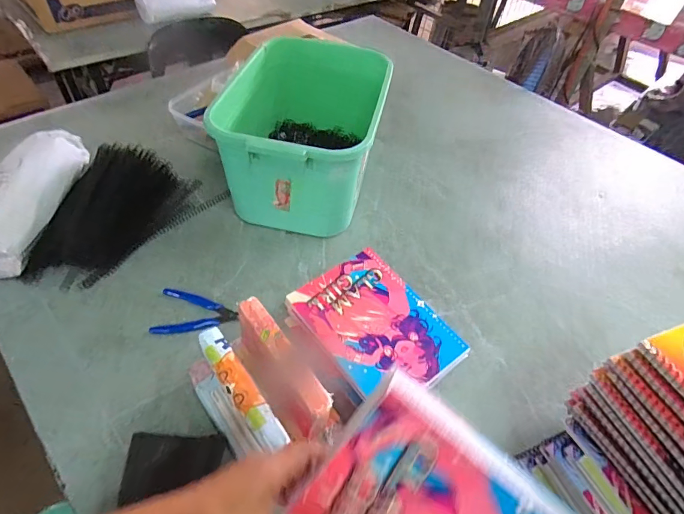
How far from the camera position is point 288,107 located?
0.861 meters

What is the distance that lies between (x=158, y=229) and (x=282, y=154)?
0.270 meters

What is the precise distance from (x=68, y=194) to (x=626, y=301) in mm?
928

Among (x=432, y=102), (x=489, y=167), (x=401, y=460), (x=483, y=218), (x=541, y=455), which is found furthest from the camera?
(x=432, y=102)

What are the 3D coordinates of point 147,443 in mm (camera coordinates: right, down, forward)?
(-213, 204, 437)

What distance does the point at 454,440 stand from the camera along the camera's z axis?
0.906ft

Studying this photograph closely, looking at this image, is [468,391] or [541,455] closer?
[541,455]

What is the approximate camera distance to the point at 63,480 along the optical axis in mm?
434

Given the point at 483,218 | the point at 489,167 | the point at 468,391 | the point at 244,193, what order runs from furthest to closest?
the point at 489,167 > the point at 483,218 > the point at 244,193 > the point at 468,391

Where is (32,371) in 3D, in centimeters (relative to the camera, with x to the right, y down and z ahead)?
(-39.4, 14.6, 50.8)

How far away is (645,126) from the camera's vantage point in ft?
6.497

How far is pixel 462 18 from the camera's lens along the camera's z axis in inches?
94.22

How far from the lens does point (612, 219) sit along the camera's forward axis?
0.782 meters

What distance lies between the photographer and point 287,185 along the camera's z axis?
1.989 feet

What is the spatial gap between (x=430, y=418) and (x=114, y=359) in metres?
0.438

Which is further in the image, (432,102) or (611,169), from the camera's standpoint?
(432,102)

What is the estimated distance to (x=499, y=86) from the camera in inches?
43.32

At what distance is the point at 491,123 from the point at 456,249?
0.471 metres

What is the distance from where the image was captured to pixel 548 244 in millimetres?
718

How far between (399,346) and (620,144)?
855 millimetres

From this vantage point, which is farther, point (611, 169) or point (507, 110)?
point (507, 110)

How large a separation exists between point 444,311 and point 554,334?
6.45 inches

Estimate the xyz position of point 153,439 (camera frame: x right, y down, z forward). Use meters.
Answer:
(-0.207, 0.200, 0.439)
